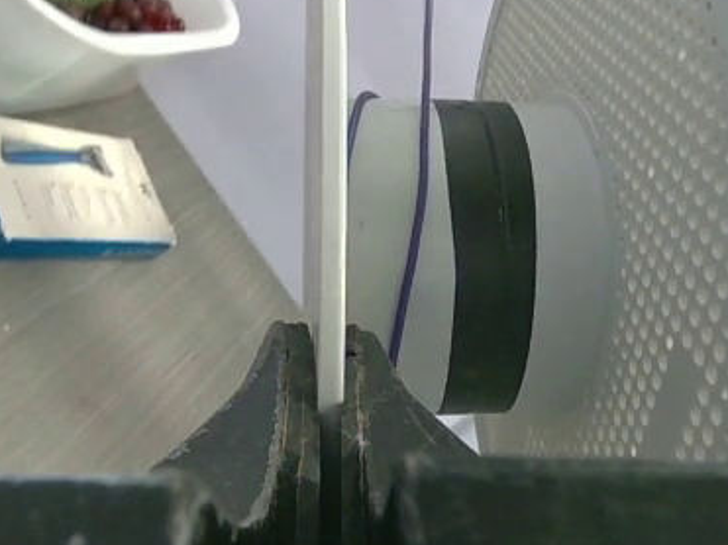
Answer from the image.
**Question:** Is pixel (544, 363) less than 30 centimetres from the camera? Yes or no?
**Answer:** Yes

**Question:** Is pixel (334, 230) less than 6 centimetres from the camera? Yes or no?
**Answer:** No

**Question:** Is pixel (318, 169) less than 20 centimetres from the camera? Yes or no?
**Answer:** Yes

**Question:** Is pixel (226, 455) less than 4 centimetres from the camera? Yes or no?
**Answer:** No

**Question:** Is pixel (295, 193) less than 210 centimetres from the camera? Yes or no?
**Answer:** Yes

